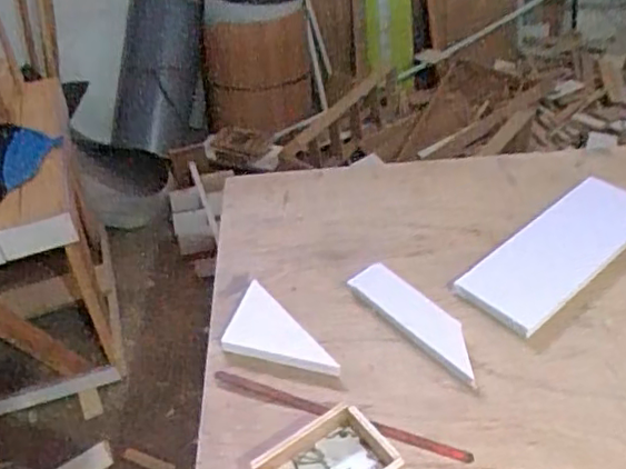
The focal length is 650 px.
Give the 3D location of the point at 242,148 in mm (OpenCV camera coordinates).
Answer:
(-238, -292, 2210)

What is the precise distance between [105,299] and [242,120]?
742mm

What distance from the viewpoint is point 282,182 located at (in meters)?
1.031

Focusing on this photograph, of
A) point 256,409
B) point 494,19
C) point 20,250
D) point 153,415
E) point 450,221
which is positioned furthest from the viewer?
point 494,19

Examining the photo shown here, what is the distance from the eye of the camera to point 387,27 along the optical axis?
219.0 cm

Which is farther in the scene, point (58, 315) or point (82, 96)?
point (82, 96)

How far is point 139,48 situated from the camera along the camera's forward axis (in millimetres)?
2265

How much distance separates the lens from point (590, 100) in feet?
7.111

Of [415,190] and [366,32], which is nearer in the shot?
[415,190]

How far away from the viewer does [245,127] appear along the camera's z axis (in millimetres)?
2183

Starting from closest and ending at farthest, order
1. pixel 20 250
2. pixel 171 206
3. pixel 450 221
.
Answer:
1. pixel 450 221
2. pixel 20 250
3. pixel 171 206

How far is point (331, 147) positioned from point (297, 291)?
139.0 cm

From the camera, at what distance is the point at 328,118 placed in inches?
84.19

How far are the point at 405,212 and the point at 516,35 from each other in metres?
1.601

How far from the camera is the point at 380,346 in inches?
31.09

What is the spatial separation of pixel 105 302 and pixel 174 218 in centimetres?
33.9

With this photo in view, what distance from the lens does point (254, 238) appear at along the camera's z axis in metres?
0.956

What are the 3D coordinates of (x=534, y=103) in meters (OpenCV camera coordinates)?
(0.746, -0.441, 2.192)

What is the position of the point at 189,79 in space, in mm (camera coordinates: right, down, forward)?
(-418, -525, 2208)

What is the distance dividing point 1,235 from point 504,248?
1009 millimetres

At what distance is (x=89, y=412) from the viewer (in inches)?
65.11

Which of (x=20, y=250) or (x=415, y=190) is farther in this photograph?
(x=20, y=250)

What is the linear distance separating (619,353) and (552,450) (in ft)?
0.539
